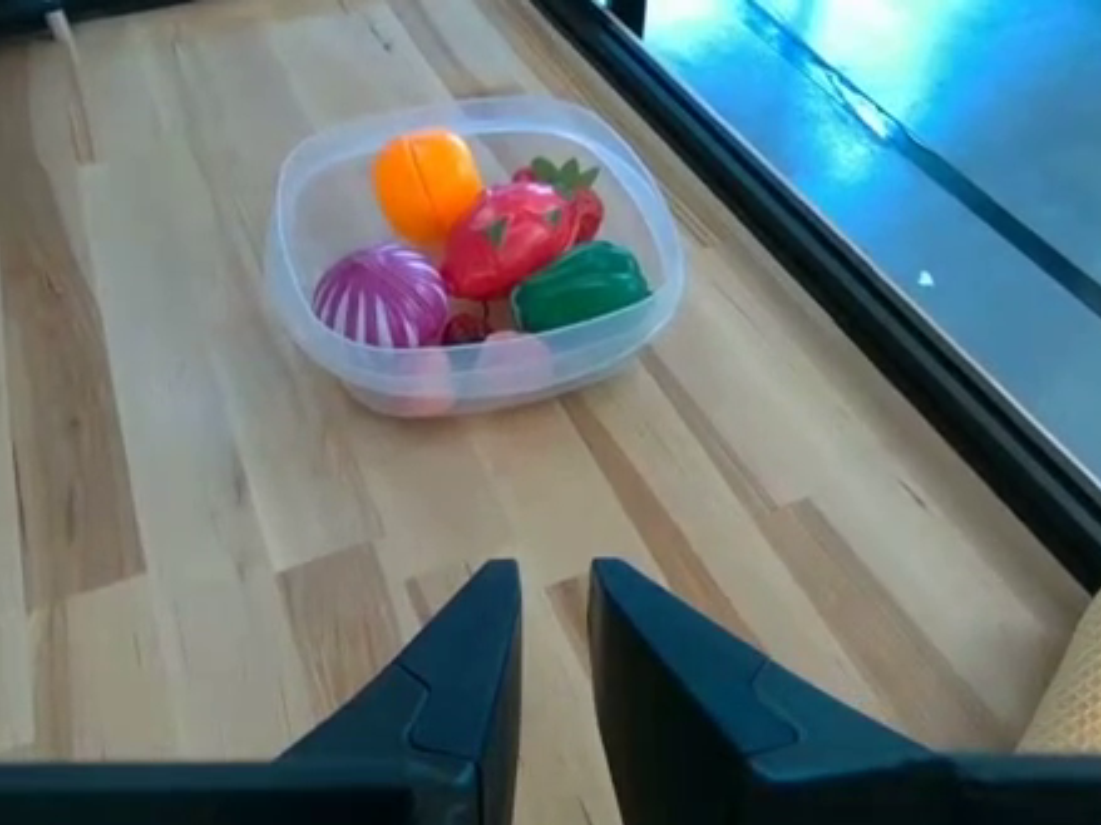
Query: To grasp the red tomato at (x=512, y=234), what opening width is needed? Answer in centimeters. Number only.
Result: 3.6
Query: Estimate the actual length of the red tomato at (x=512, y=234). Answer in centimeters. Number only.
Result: 6.2
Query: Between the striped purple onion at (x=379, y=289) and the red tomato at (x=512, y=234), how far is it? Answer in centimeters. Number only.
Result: 6.2
